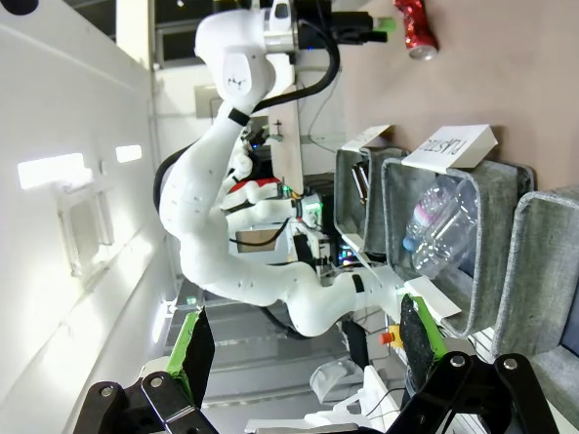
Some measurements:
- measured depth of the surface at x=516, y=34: 0.35 meters
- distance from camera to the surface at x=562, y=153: 0.32 meters
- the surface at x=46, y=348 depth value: 1.78 meters
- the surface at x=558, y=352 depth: 0.32 meters
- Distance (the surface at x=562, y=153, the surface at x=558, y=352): 0.24 meters
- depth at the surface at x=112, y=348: 2.75 meters
